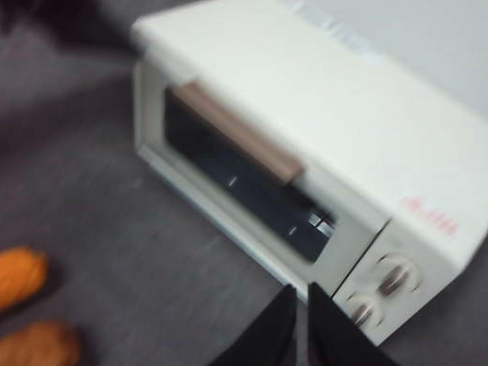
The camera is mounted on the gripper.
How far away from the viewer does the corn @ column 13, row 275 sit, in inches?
Approx. 14.9 inches.
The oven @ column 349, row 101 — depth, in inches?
Approx. 16.1 inches.
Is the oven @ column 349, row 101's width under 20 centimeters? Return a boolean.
False
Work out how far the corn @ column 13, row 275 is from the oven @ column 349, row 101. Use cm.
Approx. 34.2 centimeters.
